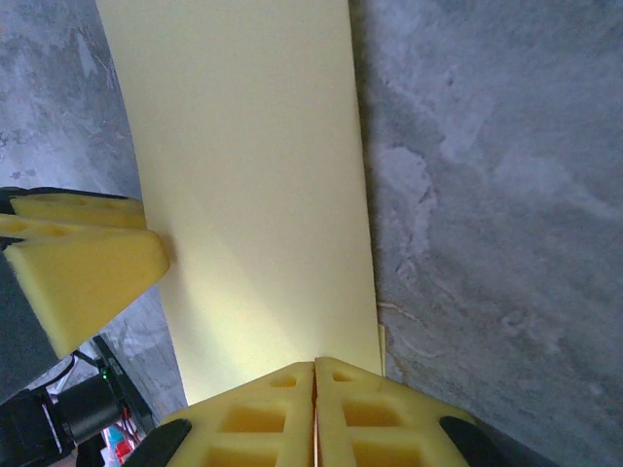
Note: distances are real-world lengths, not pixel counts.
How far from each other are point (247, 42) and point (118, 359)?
47.0 cm

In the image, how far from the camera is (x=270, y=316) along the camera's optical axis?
101 mm

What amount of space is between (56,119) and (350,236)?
0.899 ft

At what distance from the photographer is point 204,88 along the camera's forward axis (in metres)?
0.089

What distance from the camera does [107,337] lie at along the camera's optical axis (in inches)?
18.06

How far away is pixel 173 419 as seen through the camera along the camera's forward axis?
65 mm

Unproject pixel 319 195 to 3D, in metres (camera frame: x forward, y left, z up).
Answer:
(0.072, -0.001, 0.007)

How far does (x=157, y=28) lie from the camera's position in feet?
0.325

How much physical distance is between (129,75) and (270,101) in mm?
78

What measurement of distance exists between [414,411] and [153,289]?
172 mm

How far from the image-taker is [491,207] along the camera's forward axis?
50 millimetres

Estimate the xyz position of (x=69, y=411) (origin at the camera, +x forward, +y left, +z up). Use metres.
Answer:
(0.415, 0.268, -0.195)

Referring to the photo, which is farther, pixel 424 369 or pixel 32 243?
pixel 32 243

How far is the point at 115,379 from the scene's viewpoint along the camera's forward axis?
442mm

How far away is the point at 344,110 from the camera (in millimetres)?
62

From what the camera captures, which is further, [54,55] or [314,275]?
[54,55]

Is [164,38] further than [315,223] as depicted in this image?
Yes

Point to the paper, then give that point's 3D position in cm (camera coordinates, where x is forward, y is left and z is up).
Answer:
[253, 175], at (8.5, 1.3, 1.3)
